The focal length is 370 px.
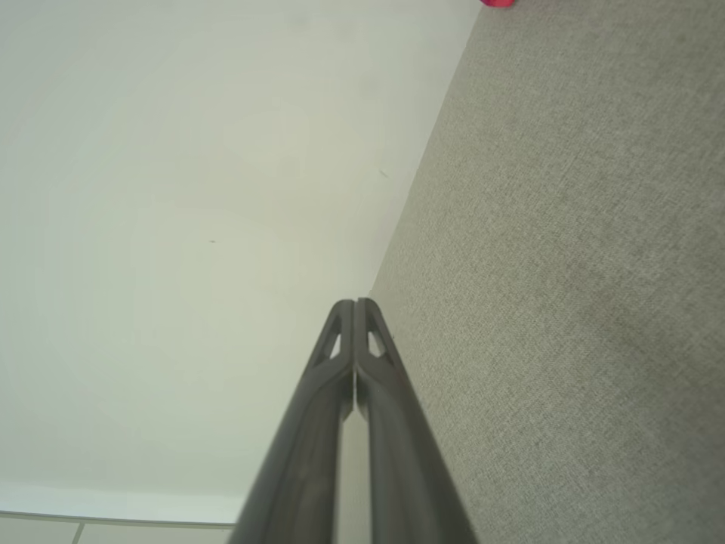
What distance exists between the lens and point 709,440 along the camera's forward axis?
0.106m

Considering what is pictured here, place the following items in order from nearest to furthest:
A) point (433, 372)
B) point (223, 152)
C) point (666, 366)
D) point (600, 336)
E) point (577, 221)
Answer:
point (666, 366) < point (600, 336) < point (577, 221) < point (433, 372) < point (223, 152)

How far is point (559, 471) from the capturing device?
0.498 ft

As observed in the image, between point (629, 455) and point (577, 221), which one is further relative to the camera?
point (577, 221)

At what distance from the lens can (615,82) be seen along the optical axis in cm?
17.9

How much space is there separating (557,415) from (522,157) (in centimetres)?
15.5

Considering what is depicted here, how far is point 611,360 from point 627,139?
97 millimetres

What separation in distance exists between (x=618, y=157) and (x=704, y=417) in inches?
4.44

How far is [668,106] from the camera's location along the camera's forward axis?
0.148 meters

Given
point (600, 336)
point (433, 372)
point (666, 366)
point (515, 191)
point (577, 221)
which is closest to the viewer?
point (666, 366)

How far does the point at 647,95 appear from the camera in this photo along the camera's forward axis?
0.159 m

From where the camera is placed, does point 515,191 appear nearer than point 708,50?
No

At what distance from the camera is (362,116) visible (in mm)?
482

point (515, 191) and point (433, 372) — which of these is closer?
point (515, 191)

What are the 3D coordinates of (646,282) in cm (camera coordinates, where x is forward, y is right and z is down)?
(13.8, 10.9, 0.4)

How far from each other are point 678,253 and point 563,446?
0.090m

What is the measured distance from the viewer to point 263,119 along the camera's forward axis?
0.471m

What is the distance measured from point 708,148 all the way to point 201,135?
48.7cm

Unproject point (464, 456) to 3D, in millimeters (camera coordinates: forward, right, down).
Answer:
(214, 62, 112)

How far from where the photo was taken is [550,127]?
21.7cm

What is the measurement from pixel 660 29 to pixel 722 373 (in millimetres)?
149

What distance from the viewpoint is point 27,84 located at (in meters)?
0.422

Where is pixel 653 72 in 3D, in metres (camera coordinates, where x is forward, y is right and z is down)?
(0.159, 0.125, -0.086)
